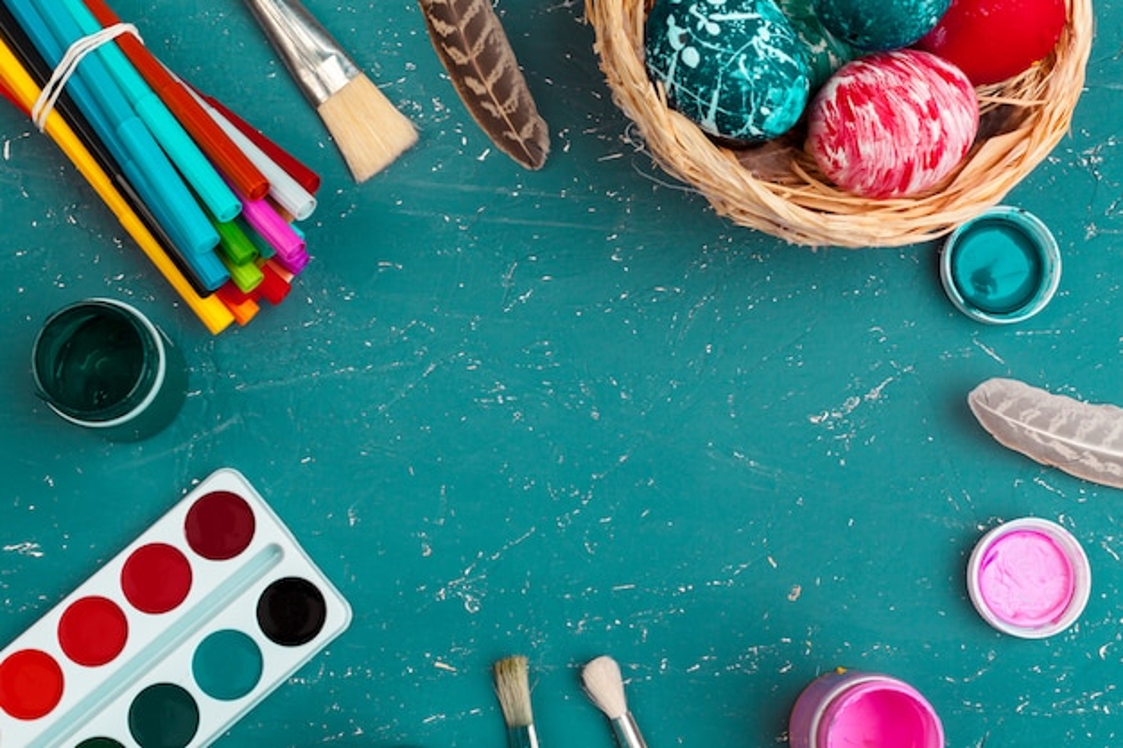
[request] how far is it the plastic paint container at (108,370) to the rubber band on markers at (72,67)
[reply] My estimate is 3.7in.
[request] how far is it the pink painted egg at (892,124) to the paint jar lid at (1001,266)
[reply] My estimate is 3.9in.
[request] For this image, determine the depth of the pink painted egg at (892,124).
[reply] Approximately 18.8in.
[request] Determine whether the pink painted egg at (892,124) is narrower than 1in. Return a boolean.
[reply] false
[request] Compute the depth of the rubber band on markers at (72,67) in camera coordinates.
[reply] 19.7in.
[request] Can I get the width of the paint jar lid at (1001,266)?
[reply] 1.4in or so.
[request] The paint jar lid at (1001,266) — depth?
[reply] I'd say 21.8in.
